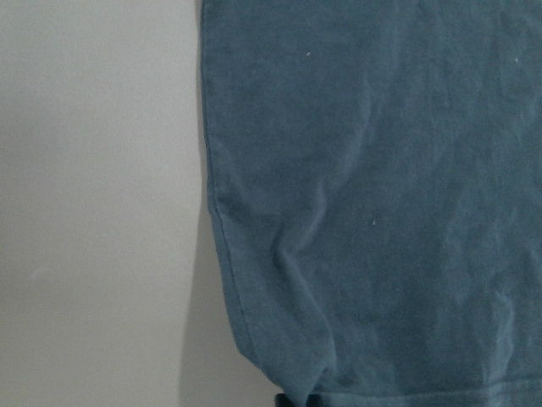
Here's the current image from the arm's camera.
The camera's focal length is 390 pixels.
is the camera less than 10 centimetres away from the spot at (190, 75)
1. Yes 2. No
2.
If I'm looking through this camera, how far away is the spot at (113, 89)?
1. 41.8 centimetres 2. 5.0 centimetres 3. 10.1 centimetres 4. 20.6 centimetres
4.
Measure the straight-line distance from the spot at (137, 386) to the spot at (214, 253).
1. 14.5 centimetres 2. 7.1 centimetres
2.
